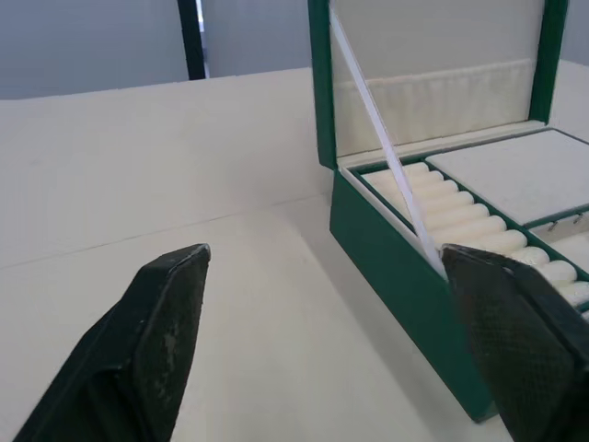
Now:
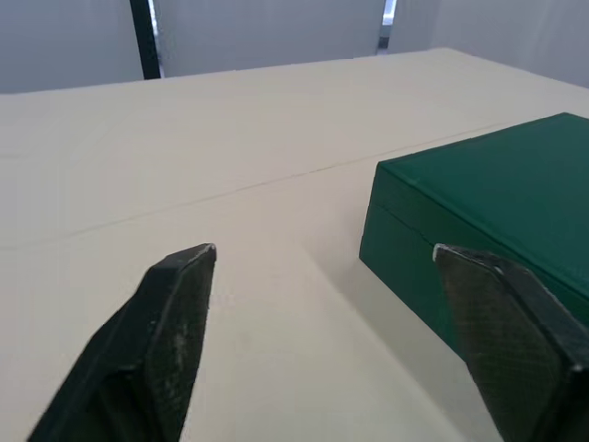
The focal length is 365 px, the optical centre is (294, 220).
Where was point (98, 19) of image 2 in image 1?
[149, 21]
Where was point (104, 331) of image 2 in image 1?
on the gripper
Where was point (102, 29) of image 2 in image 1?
[153, 30]
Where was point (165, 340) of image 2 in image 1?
on the gripper
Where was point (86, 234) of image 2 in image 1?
[100, 203]
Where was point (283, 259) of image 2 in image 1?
[266, 232]
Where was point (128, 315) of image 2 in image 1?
on the gripper
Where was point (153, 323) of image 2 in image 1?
on the gripper
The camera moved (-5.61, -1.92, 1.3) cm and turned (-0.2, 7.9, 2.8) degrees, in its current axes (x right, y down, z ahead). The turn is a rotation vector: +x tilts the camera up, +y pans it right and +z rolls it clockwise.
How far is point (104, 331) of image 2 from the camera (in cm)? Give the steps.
Match in image 1: it moves with the camera, so can't triangulate
Estimated depth ≈ 6.2 cm
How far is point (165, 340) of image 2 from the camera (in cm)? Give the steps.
Match in image 1: it moves with the camera, so can't triangulate
Estimated depth ≈ 6.3 cm
